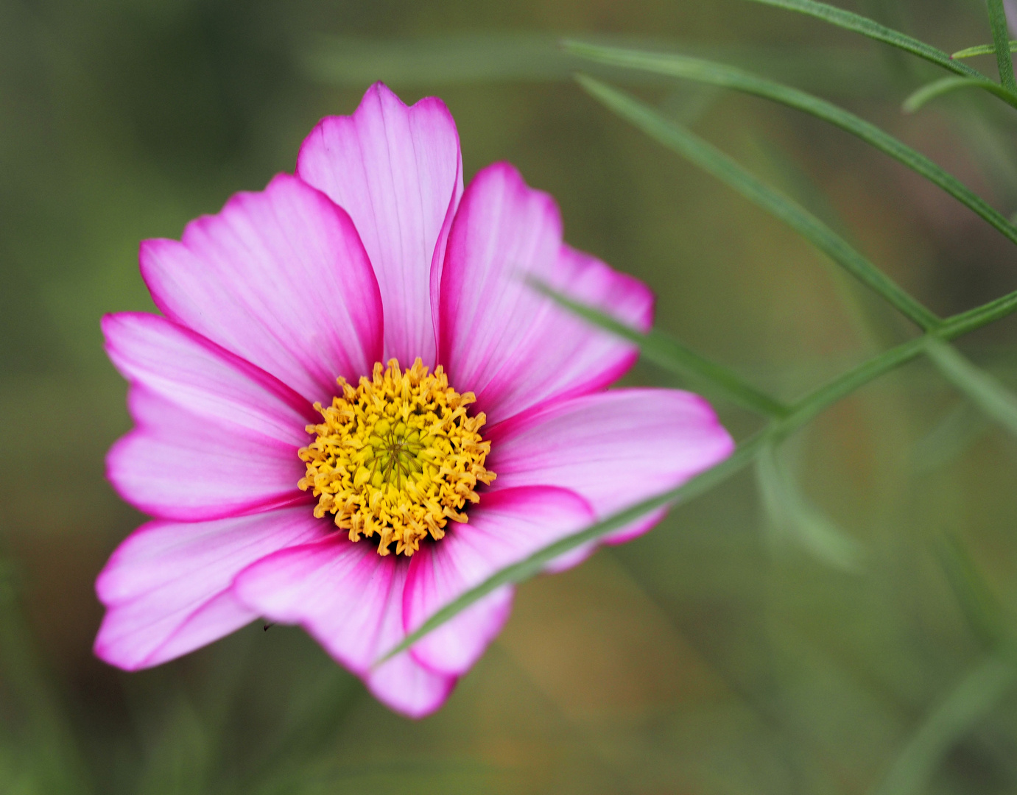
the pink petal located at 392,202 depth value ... 5 in
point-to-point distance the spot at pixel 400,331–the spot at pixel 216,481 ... 1 in
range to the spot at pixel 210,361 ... 5 in
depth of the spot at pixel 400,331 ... 6 in
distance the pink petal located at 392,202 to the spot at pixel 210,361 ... 1 in
